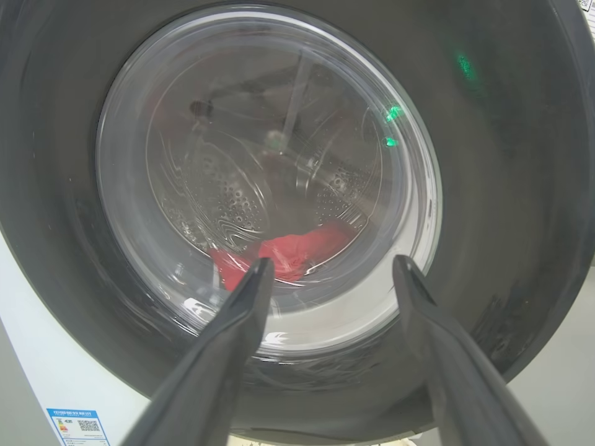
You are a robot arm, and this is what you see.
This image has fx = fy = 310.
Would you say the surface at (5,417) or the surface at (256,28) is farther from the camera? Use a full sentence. Of the surface at (5,417) and the surface at (256,28), the one with the larger depth is the surface at (5,417).
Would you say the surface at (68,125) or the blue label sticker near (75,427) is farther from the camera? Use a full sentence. Of the surface at (68,125) and the blue label sticker near (75,427), the one with the larger depth is the blue label sticker near (75,427).
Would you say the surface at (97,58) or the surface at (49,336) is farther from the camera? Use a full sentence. Of the surface at (97,58) and the surface at (49,336), the one with the larger depth is the surface at (49,336).
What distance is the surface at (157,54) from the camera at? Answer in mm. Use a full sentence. The distance between the lens and the surface at (157,54) is 270 millimeters.
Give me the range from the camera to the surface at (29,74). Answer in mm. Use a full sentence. Seen from the camera, the surface at (29,74) lies at a depth of 237 millimeters.
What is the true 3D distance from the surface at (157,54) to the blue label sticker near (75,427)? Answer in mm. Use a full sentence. A straight line from the surface at (157,54) to the blue label sticker near (75,427) would be 504 millimeters long.
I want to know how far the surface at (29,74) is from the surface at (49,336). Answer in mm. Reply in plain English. Straight-line distance, the surface at (29,74) to the surface at (49,336): 292 millimeters.
